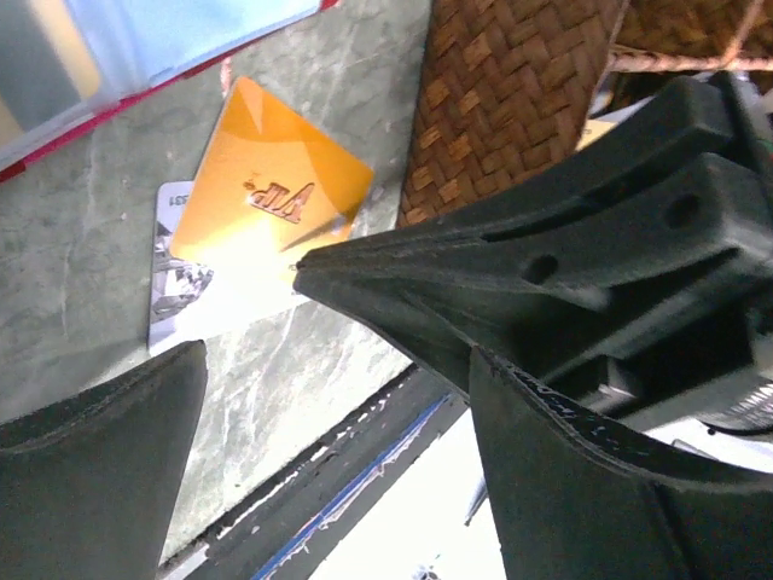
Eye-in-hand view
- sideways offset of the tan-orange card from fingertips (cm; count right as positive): -2
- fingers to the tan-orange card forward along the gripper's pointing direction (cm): 6
